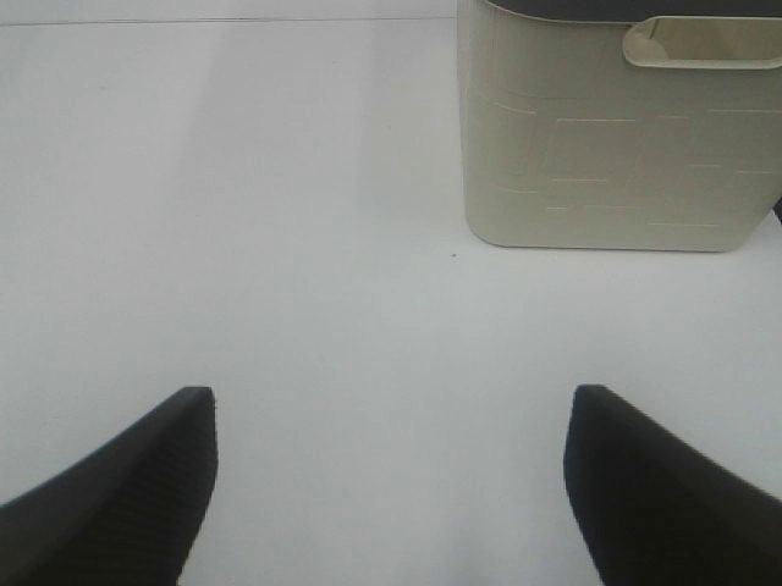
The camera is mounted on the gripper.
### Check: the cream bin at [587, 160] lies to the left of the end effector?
No.

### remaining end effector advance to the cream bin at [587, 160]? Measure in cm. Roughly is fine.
~28 centimetres.

